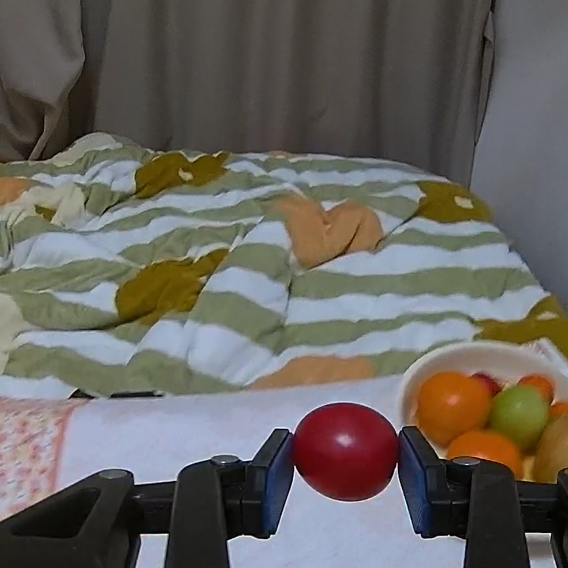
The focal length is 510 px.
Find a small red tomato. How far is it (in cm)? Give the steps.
Location: (342, 446)
Edge pixels: (345, 403), (345, 500)
Apparent size = 500 - 403 = 97 px
True size: about 2.9 cm
Depth = focal length * true size / apparent size = 510 * 2.9 / 97 = 15.2 cm
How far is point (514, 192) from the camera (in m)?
1.268
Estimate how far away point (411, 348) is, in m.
0.710
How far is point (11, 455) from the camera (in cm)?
32.9
